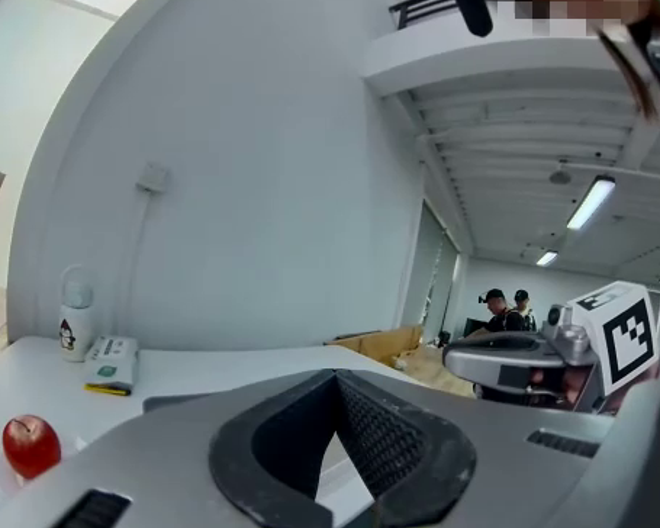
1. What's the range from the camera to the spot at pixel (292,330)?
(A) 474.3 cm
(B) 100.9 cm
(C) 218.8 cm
(B)
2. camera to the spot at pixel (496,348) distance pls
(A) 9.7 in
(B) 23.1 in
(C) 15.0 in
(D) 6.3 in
(D)
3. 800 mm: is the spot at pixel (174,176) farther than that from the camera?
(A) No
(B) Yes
(A)
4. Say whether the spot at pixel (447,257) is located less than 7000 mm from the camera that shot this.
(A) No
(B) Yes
(B)
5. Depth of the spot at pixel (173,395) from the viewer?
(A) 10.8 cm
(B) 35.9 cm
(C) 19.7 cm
(B)
